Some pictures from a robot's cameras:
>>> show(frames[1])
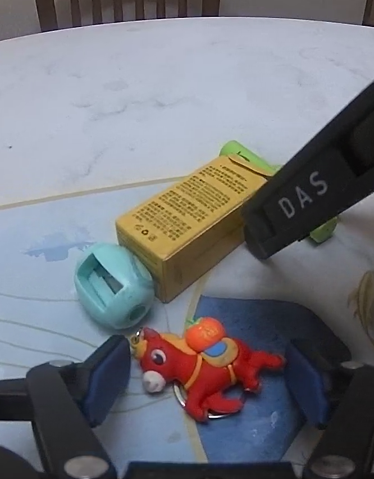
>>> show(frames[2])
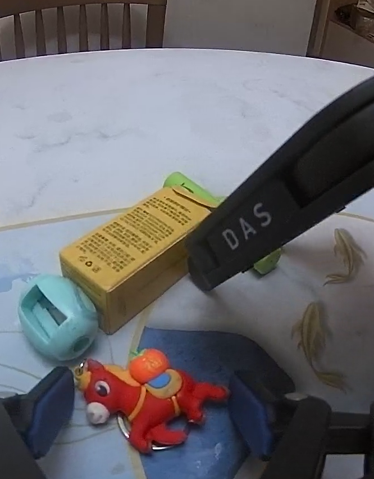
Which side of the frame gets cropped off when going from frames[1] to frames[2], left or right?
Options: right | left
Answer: left
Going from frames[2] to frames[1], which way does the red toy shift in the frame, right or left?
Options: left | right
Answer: right
